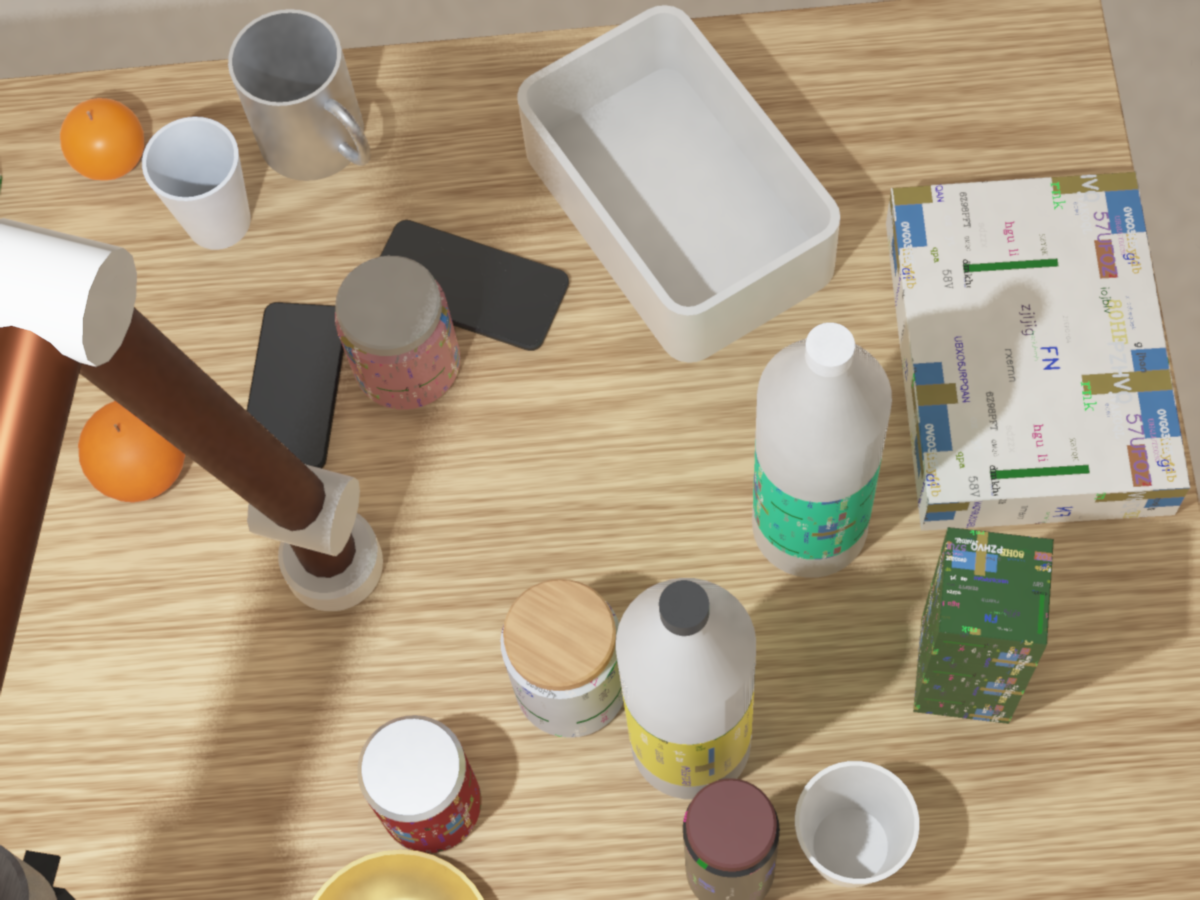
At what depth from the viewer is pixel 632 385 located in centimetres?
161.2

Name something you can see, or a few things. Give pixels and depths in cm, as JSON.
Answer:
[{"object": "cup", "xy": [856, 823], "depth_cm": 146.4}, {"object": "phone", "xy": [485, 284], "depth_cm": 164.4}]

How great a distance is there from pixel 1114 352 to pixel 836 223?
0.230 meters

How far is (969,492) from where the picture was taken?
59.05 inches

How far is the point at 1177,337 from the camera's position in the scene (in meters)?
2.295

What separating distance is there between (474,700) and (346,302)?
31.1cm

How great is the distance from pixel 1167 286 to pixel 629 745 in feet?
3.626

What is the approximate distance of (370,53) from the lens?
1746 millimetres

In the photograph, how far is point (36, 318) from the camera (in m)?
0.943

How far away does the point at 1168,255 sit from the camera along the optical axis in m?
2.336

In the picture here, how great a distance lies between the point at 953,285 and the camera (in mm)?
1566

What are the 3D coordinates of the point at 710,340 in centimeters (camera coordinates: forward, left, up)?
(159.3, -8.6, 8.5)

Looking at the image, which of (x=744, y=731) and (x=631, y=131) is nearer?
(x=744, y=731)

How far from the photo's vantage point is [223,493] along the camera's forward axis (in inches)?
62.78

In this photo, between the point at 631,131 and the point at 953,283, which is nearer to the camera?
the point at 953,283

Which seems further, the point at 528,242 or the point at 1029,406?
the point at 528,242

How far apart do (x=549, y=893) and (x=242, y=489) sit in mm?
385

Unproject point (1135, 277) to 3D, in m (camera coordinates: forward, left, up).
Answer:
(1.561, -0.408, 0.131)
